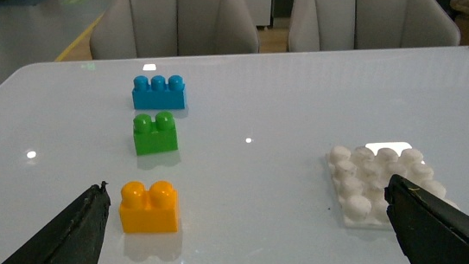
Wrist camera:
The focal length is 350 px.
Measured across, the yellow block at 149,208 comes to 0.065 metres.
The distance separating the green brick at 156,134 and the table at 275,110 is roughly 0.237 metres.
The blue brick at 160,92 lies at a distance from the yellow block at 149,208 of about 0.277 metres.
